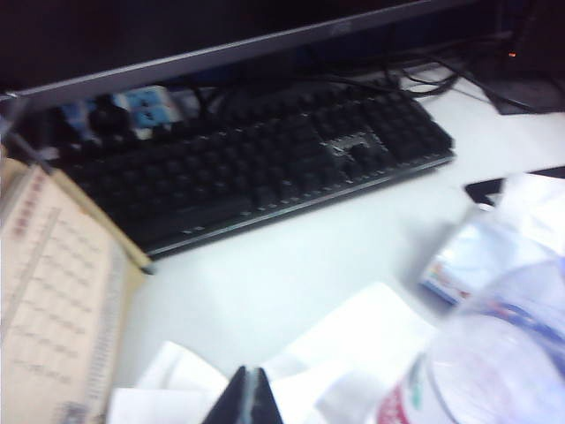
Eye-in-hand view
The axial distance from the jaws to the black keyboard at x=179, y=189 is 10.4 inches.
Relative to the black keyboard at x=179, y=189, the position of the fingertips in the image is lower.
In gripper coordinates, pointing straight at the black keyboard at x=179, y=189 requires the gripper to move down.
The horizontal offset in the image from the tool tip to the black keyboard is 3.7 inches left.
